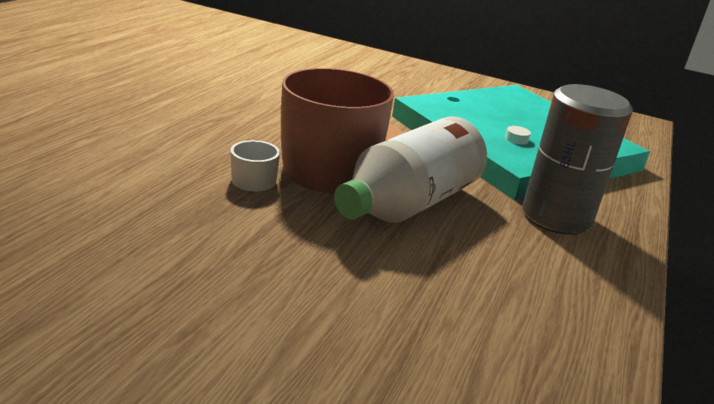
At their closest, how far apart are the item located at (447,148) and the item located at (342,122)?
6 millimeters

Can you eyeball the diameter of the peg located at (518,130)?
25 millimeters

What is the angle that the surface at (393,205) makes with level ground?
80 deg

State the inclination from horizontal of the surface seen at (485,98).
0 deg

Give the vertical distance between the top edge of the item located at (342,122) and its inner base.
84 millimeters

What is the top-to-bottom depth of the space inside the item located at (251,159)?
24 millimeters

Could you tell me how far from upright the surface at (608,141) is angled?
0 deg

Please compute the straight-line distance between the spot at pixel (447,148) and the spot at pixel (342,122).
95 millimeters

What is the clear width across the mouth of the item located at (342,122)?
98 millimeters

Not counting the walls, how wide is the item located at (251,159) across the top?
39 millimeters

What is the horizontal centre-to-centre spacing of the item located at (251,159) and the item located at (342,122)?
78 millimeters

